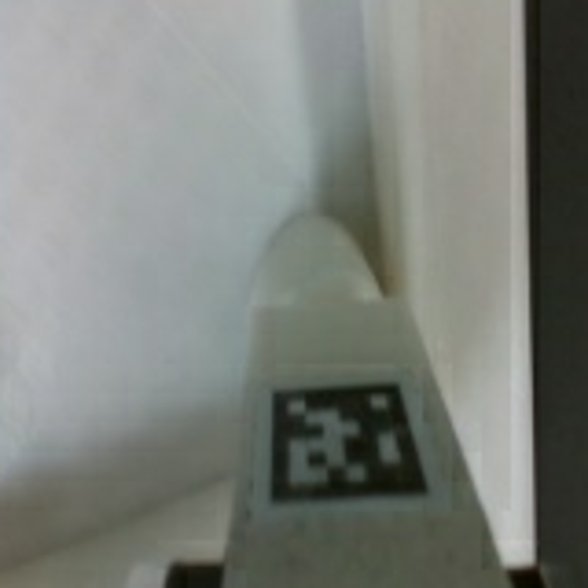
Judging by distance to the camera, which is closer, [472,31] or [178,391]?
[472,31]

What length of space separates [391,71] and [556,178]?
62mm

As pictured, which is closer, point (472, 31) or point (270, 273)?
point (472, 31)

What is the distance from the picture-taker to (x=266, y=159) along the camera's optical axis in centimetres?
14.0

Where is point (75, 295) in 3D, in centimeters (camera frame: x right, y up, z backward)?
(-5.2, 0.0, -14.1)

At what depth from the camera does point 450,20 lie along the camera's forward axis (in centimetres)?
11.4

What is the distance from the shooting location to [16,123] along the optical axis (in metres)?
0.132

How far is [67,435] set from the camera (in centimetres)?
14.7

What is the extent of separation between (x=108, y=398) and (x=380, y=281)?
2.77 inches

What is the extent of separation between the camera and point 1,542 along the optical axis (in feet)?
0.493

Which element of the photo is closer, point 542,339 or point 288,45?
point 288,45

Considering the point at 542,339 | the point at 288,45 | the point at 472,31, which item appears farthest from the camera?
the point at 542,339

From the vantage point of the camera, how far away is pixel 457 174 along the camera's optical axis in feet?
0.393

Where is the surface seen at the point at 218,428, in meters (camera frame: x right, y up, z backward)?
(-0.020, -0.020, -0.151)

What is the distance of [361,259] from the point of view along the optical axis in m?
0.139

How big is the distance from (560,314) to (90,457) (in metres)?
0.128

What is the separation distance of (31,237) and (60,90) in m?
0.021

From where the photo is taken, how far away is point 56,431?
0.147 metres

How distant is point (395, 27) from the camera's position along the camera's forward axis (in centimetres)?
11.3

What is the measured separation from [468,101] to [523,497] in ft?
0.186

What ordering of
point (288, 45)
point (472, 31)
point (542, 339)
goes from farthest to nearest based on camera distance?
1. point (542, 339)
2. point (288, 45)
3. point (472, 31)

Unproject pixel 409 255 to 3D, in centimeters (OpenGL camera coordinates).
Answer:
(2.4, 0.5, -12.2)

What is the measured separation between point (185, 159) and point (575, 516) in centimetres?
12.8
